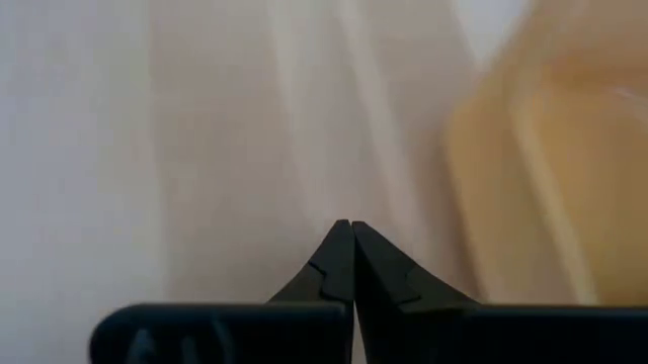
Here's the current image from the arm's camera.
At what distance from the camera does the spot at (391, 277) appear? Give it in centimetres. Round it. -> 7 cm
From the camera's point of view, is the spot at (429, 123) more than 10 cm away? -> Yes
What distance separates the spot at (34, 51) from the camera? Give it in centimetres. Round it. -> 12 cm
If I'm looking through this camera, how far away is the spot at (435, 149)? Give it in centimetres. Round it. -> 14 cm
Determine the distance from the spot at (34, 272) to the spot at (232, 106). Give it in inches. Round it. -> 3 in
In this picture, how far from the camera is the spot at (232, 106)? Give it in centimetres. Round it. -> 13 cm
